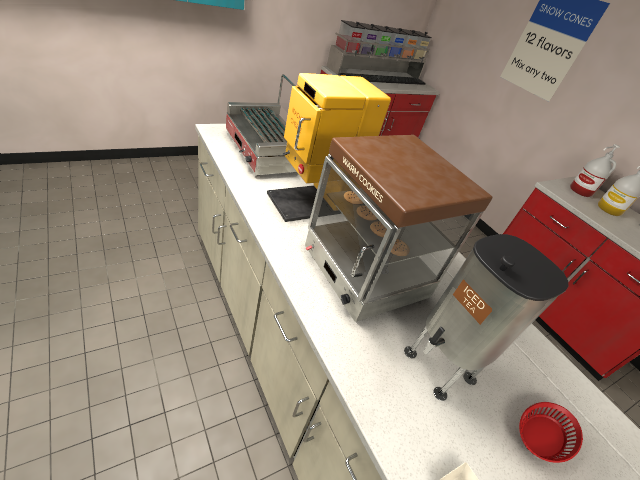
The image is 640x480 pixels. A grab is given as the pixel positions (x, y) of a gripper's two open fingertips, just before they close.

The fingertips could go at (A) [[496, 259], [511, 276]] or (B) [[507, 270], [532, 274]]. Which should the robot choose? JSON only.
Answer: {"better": "A", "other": "finger_hits_object"}

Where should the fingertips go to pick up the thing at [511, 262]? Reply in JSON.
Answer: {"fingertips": [[493, 261], [513, 273]]}

